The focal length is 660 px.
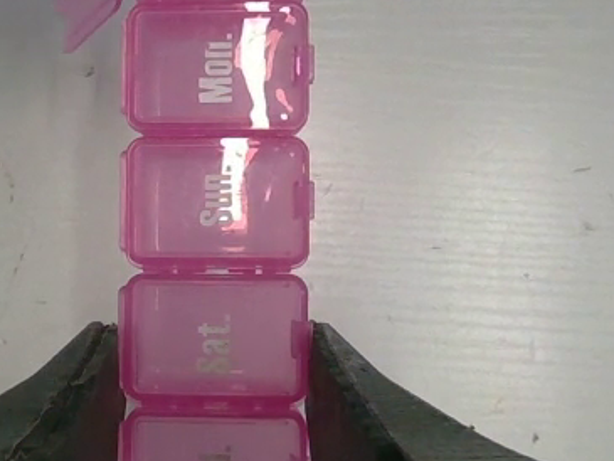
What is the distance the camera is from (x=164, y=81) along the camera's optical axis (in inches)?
5.33

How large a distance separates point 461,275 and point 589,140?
58mm

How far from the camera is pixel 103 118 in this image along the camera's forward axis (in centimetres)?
20.8

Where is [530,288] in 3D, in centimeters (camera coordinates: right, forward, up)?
(6.7, 21.1, -1.8)

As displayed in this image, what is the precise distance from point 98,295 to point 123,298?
7.2 cm

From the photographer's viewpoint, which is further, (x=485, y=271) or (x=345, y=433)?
(x=485, y=271)

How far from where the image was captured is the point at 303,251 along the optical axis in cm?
13.7

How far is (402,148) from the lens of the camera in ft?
0.701

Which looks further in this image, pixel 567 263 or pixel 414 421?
pixel 567 263

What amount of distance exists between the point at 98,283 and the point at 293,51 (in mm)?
102

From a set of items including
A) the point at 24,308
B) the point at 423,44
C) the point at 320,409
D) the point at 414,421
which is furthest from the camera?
the point at 423,44

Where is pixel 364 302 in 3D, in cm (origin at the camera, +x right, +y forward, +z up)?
(1.7, 20.6, -2.2)

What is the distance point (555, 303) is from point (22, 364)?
16.5cm

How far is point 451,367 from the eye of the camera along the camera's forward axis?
20.5cm

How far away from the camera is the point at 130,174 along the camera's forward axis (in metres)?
0.134

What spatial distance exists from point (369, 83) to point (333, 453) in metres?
0.135

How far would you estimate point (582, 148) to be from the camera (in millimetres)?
218

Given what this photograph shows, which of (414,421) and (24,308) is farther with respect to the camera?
(24,308)

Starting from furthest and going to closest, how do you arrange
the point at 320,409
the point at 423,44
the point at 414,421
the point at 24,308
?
the point at 423,44 → the point at 24,308 → the point at 320,409 → the point at 414,421

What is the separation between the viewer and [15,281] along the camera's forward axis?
0.650ft

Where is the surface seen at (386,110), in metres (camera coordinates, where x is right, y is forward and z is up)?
(0.024, 0.215, 0.038)

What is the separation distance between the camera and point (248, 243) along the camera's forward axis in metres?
0.135

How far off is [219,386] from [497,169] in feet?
0.404
